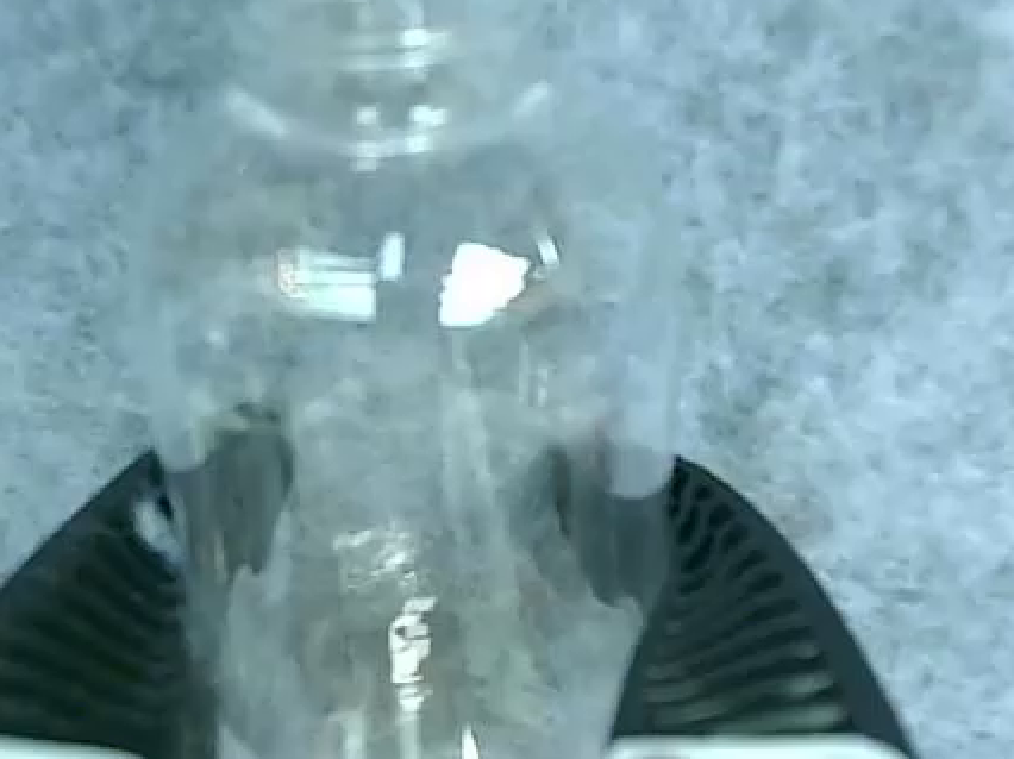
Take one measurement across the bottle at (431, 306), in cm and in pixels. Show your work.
Real span: about 5.3 cm
Endpoints: (139, 306), (679, 306)
Span in pixels = 679 - 139 = 540 px
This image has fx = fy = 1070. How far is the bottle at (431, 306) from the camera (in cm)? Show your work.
Distance from the camera = focal length * real span / span in pixels = 1070 * 5.3 / 540 = 10.5 cm
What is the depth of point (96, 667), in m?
0.084
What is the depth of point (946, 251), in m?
0.101
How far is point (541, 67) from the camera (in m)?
0.092
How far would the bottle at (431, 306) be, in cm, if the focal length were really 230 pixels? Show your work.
Distance from the camera = focal length * real span / span in pixels = 230 * 5.3 / 540 = 2.3 cm
